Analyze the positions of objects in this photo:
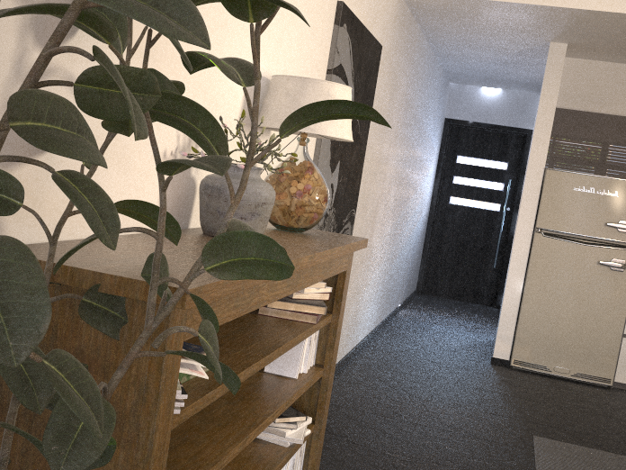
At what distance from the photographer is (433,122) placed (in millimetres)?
9008

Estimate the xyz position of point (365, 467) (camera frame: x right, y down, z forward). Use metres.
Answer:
(0.26, 1.16, 3.94)

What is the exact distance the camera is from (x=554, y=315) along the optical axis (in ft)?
21.6

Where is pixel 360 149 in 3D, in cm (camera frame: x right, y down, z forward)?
(30, -55, 508)

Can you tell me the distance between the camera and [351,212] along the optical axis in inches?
203

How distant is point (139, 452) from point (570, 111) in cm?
602

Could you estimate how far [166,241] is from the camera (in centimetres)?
218

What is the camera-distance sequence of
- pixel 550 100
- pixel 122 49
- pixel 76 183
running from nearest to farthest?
pixel 76 183, pixel 122 49, pixel 550 100

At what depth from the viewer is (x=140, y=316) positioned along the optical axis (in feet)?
5.15

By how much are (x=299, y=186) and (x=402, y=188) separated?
460 centimetres

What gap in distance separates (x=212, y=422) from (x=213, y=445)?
19 centimetres

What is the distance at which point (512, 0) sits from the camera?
5.45m

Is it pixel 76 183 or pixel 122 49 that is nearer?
pixel 76 183

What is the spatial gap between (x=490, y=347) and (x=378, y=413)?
117 inches

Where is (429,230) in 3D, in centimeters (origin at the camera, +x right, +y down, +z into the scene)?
(151, -6, 1033)

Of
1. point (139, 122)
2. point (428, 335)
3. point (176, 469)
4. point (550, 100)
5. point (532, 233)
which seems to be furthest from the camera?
point (428, 335)

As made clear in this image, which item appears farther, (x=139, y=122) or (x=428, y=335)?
(x=428, y=335)

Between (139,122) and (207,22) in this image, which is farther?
(207,22)

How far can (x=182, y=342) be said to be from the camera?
1.64 m

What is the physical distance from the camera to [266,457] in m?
2.87

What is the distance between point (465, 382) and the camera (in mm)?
6020

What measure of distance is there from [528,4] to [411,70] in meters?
1.51

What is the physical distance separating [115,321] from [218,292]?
0.22 metres
